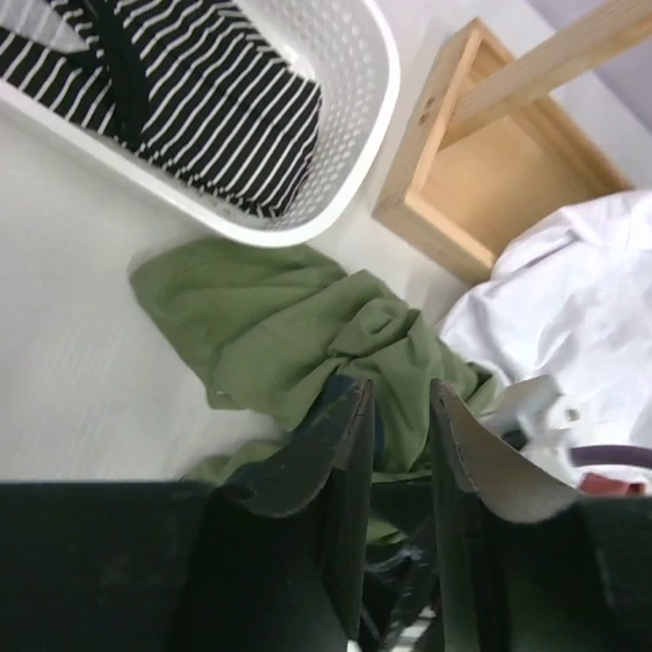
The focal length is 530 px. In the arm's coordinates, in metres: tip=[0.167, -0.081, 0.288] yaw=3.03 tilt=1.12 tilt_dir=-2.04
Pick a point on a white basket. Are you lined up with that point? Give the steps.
White basket: at (342, 41)
Going straight down, the gripper lands at: (169, 397)
Gap right in the picture ≈ 0.107 m
Gap up in the picture ≈ 0.294 m
Picture right, in the arm's axes = (cos(yaw), sin(yaw)) = (cos(3.03), sin(3.03)) = (-0.994, 0.111)
Picture up, in the arm's axes = (-sin(yaw), cos(yaw)) = (-0.111, -0.994)
Move = gap right · picture right + gap up · picture up = 0.107 · (-0.994, 0.111) + 0.294 · (-0.111, -0.994) = (-0.139, -0.280) m
New position = tip + move = (0.167, -0.081) + (-0.139, -0.280) = (0.028, -0.361) m
Distance to move = √((-0.139)² + (-0.280)²) = 0.313 m
Lined up (within 0.02 m)? 0.313 ≥ 0.02, so no
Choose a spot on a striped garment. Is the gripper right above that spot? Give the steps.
Striped garment: at (213, 107)
Going straight down, the gripper lands at: (169, 397)
Gap right in the picture ≈ 0.010 m
Gap up in the picture ≈ 0.209 m
Picture right, in the arm's axes = (cos(yaw), sin(yaw)) = (cos(3.03), sin(3.03)) = (-0.994, 0.111)
Picture up, in the arm's axes = (-sin(yaw), cos(yaw)) = (-0.111, -0.994)
Move = gap right · picture right + gap up · picture up = 0.010 · (-0.994, 0.111) + 0.209 · (-0.111, -0.994) = (-0.033, -0.207) m
New position = tip + move = (0.167, -0.081) + (-0.033, -0.207) = (0.134, -0.288) m
Distance to move = √((-0.033)² + (-0.207)²) = 0.210 m
Lined up (within 0.02 m)? 0.210 ≥ 0.02, so no
